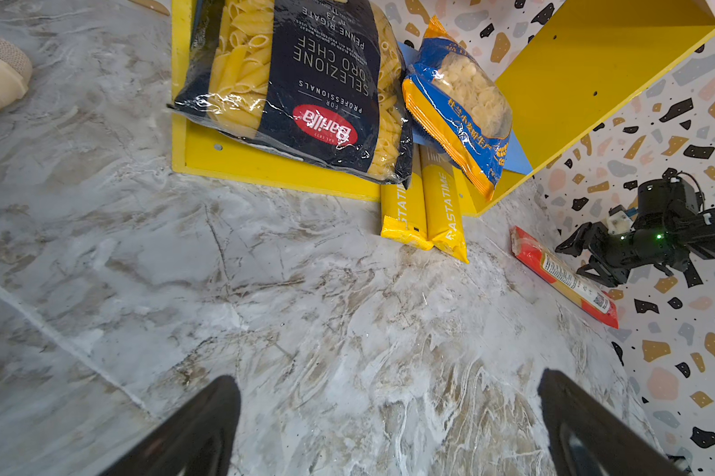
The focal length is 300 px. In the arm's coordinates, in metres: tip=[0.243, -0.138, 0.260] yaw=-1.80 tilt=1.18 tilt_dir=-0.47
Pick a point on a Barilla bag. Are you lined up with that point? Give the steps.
Barilla bag: at (317, 108)
Where the gripper would land if lowered vertically: (242, 443)
Gap right in the image ≈ -0.029 m, ignoring height (the point only appears right of the landing spot because of the viewpoint)
Gap up in the image ≈ 0.212 m
Image right, in the arm's axes = (cos(yaw), sin(yaw)) = (cos(-1.80), sin(-1.80)) = (-0.227, -0.974)
Image up, in the arm's axes = (-sin(yaw), cos(yaw)) = (0.974, -0.227)
Move = gap right · image right + gap up · image up = -0.029 · (-0.227, -0.974) + 0.212 · (0.974, -0.227) = (0.213, -0.020) m
Target = tip + move = (0.243, -0.138) + (0.213, -0.020) = (0.456, -0.158) m
Distance to move = √(0.213² + (-0.020)²) = 0.214 m
Lined up (within 0.02 m)? 0.214 ≥ 0.02, so no
